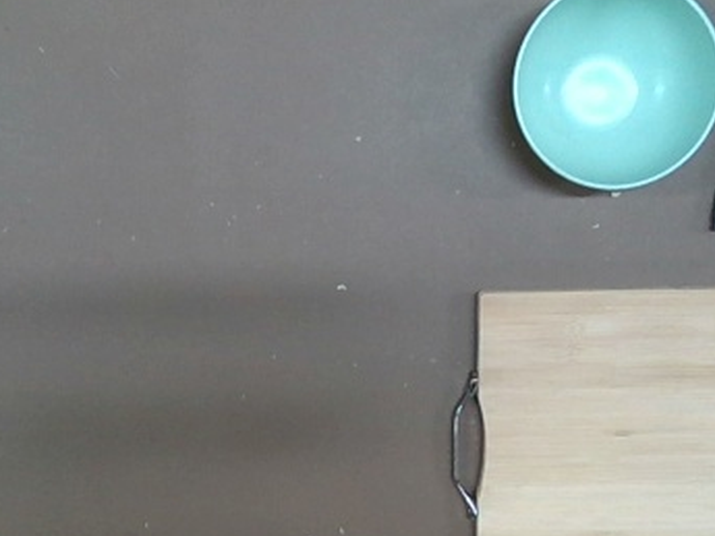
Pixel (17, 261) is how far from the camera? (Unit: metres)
Approximately 0.604 m
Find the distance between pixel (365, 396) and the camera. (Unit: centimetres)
Approximately 60.3 cm
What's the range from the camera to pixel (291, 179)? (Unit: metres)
Approximately 0.589 m
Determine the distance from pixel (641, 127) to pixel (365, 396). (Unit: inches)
Approximately 10.8 in
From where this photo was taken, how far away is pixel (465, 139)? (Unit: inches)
Approximately 22.9 in
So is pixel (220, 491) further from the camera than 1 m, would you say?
No
